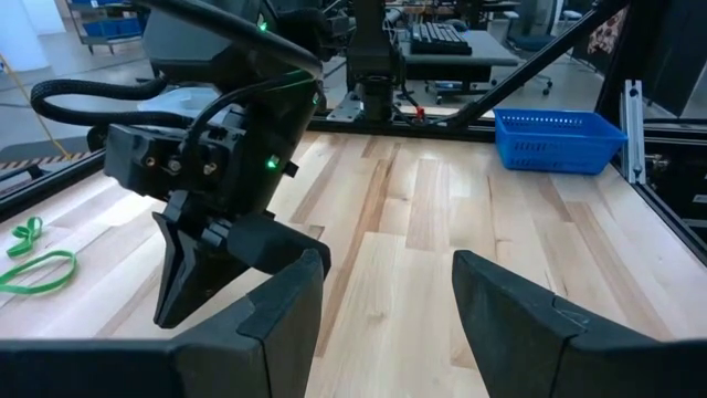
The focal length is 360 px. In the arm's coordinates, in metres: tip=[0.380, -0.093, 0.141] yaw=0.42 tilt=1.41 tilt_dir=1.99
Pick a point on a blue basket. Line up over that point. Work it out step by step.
Blue basket: at (560, 142)
Spot straight below the gripper: below the image
Gap right in the image ≈ 0.255 m
Gap up in the image ≈ 0.355 m
Image right, in the arm's axes = (cos(yaw), sin(yaw)) = (cos(0.42), sin(0.42)) = (0.913, 0.408)
Image up, in the arm's axes = (-sin(yaw), cos(yaw)) = (-0.408, 0.913)
Move = gap right × image right + gap up × image up = 0.255 × (0.913, 0.408) + 0.355 × (-0.408, 0.913) = (0.088, 0.428) m
Goal = tip + move = (0.380, -0.093) + (0.088, 0.428) = (0.468, 0.335) m
Length of the move = √(0.088² + 0.428²) = 0.437 m
Lined up before the move (within 0.02 m)? 0.437 ≥ 0.02, so no
